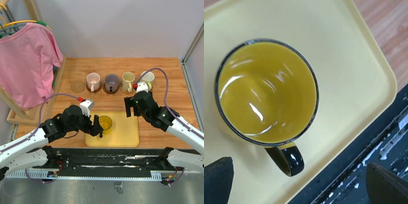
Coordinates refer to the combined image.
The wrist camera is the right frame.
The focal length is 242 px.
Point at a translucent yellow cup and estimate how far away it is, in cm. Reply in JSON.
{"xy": [266, 92], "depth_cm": 27.1}
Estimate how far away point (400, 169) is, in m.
0.36
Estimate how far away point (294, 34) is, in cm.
29.8
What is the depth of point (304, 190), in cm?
30.6
